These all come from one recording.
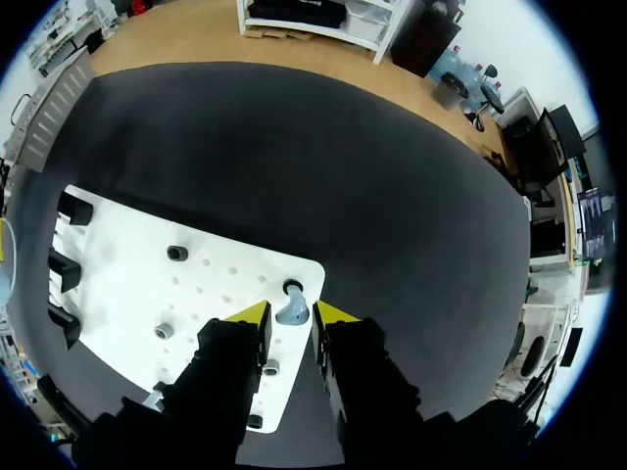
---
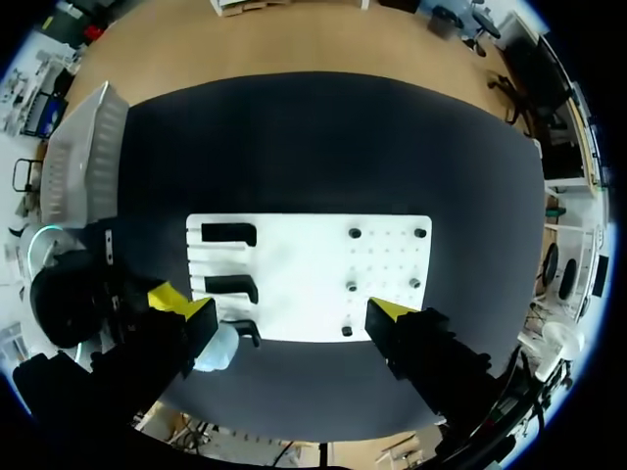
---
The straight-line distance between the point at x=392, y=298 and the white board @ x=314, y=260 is 11 centimeters.
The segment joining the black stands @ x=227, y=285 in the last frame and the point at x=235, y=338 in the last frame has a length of 9 centimeters.
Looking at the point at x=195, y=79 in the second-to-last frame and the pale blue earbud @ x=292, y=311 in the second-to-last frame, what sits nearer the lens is the pale blue earbud @ x=292, y=311 in the second-to-last frame.
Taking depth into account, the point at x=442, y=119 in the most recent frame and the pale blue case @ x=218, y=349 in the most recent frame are 35 centimeters apart.
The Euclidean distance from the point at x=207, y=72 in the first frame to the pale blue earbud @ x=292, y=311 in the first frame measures 24 centimeters.
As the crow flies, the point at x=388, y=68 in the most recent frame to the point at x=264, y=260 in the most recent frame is 31 centimeters.
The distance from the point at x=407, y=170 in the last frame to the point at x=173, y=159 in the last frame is 30 centimeters.
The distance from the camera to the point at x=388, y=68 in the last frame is 20 centimeters.
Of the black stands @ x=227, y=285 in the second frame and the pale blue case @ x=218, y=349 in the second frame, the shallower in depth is the pale blue case.
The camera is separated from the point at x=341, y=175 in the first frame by 16 centimeters.
